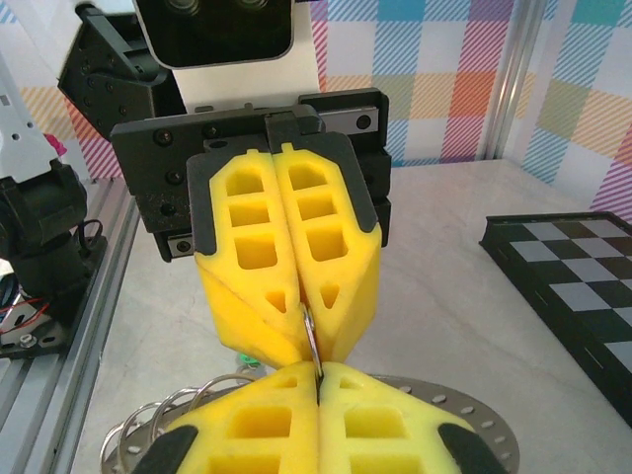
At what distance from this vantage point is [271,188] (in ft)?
0.367

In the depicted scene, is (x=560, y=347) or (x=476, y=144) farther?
(x=476, y=144)

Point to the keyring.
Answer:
(312, 336)

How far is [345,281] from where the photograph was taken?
0.318ft

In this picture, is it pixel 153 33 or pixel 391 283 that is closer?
pixel 153 33

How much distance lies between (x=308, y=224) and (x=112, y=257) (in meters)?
0.469

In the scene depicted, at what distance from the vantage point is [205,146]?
0.130 meters

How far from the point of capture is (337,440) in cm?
6.0

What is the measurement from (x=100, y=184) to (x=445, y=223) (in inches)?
23.21

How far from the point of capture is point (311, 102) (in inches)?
5.89

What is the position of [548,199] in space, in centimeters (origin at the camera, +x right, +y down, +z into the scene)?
(39.9, -6.5, 64.8)

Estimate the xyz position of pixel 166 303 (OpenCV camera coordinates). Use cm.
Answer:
(-16.1, 7.3, 43.1)

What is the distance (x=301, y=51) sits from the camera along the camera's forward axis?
0.137 meters

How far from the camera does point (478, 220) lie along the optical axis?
58.9 cm

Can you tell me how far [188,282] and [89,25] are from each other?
1.003 feet

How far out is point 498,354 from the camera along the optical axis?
1.229 ft

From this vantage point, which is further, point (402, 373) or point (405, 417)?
point (402, 373)

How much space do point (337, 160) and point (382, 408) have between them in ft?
0.243
